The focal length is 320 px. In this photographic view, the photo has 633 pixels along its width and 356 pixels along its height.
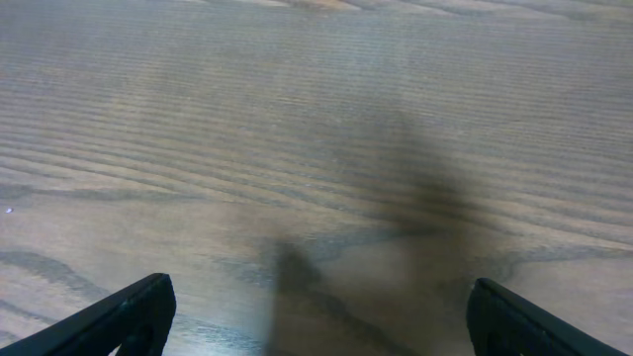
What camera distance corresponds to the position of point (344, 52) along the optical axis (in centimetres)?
24.3

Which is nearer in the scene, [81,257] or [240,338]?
[240,338]

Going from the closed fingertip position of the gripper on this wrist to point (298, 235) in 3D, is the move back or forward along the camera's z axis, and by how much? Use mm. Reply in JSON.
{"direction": "forward", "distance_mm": 88}

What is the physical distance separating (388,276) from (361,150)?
0.078 meters

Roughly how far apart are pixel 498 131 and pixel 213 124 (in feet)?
0.620

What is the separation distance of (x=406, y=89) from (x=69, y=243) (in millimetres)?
236

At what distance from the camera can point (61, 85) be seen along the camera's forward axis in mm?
249

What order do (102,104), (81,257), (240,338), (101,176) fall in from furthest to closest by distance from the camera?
1. (102,104)
2. (101,176)
3. (81,257)
4. (240,338)

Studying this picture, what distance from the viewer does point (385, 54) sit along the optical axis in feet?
0.785

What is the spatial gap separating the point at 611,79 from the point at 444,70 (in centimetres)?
11.0

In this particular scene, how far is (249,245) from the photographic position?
18.3cm

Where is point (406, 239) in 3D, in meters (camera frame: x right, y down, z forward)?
(0.048, 0.034, 0.178)

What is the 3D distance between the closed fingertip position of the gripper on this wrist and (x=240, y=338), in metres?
0.091

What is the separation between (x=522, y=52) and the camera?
231mm

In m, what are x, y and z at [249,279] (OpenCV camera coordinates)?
(-0.038, 0.055, 0.174)

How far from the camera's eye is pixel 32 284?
0.182 metres

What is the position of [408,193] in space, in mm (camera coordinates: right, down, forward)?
(53, 9, 190)

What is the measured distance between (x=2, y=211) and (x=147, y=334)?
0.200 meters

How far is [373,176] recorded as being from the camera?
196 millimetres

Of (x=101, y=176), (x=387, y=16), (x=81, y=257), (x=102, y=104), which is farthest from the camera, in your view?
(x=387, y=16)

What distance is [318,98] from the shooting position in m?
0.225

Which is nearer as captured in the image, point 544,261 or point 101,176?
point 544,261

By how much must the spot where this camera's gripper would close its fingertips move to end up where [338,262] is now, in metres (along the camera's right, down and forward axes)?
(0.012, 0.012, 0.080)

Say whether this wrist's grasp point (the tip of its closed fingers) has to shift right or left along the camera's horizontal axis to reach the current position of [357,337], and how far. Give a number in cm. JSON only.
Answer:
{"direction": "right", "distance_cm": 2.0}

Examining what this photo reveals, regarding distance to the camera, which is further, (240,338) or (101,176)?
(101,176)

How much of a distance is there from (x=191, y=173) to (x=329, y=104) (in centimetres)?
10.3

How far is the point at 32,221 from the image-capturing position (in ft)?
0.654
